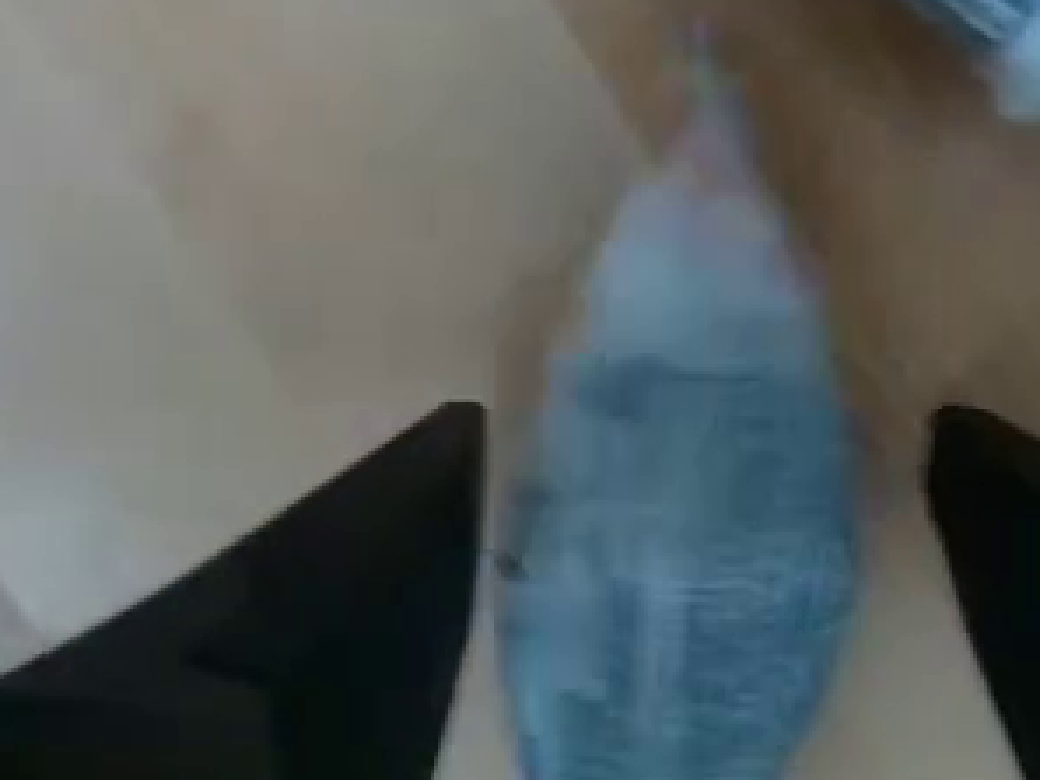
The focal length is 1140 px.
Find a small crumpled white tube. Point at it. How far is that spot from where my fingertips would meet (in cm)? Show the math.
Where the fingertips would meet: pixel (715, 454), depth ≈ 10.9 cm
Small crumpled white tube: pixel (674, 505), depth ≈ 9.5 cm
Forward = object depth - fingertip depth = 9.5 - 10.9 = -1.4 cm
Right of the fingertips ≈ -0.5 cm
Down from the fingertips ≈ 0.2 cm
Total distance = √(forward² + right² + down²) = √((-1.4)² + (-0.5)² + 0.2²) = 1.5 cm
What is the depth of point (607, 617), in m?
0.095
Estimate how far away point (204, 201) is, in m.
0.111
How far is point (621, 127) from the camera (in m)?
0.104
